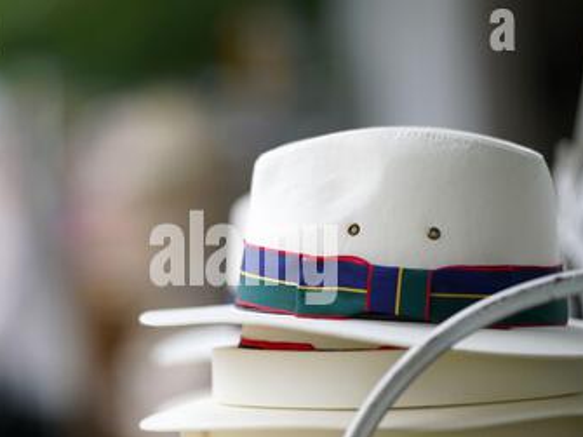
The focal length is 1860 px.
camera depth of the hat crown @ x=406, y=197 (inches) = 42
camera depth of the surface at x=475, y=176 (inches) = 42
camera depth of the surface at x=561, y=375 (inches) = 42
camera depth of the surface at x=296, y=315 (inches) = 42
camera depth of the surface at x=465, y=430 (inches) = 41
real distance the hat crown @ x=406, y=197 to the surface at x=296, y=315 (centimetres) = 9
